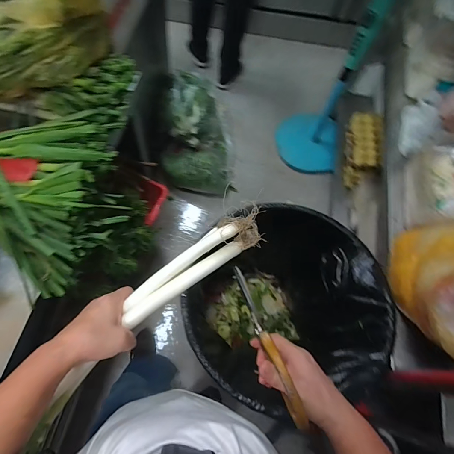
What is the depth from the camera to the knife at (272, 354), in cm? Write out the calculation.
Edges: (236, 265), (305, 430)
Physical size across the line of sight ≈ 22.8 cm
Size in the image = sqrt((305 - 236)^2 + (430 - 265)^2) = 179 px
Focal length ≈ 300 px
Distance = focal length * physical size / size in the image = 300 * 22.8 / 179 = 38.2 cm
